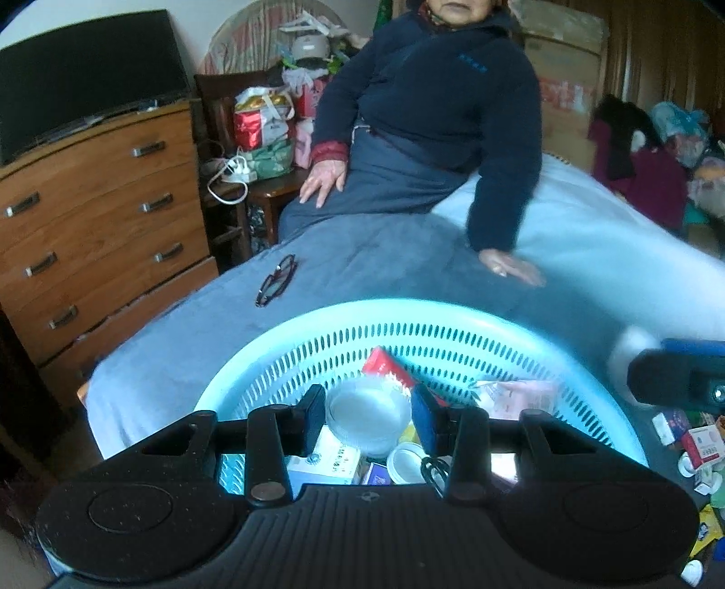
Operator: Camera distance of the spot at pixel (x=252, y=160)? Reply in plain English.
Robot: The spot at pixel (x=252, y=160) sits about 131.2 centimetres away.
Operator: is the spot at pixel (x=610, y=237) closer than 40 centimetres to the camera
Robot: No.
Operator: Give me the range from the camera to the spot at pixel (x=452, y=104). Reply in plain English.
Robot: Roughly 62.1 centimetres.
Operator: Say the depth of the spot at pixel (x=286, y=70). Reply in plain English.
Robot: 139.0 centimetres from the camera.
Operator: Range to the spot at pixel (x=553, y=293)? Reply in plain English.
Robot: Estimated at 60.4 centimetres.
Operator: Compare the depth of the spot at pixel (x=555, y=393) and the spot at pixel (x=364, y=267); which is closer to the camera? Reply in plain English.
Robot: The spot at pixel (x=555, y=393), it seems.
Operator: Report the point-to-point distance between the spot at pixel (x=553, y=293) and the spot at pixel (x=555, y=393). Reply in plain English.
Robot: About 37.4 centimetres, straight-line.
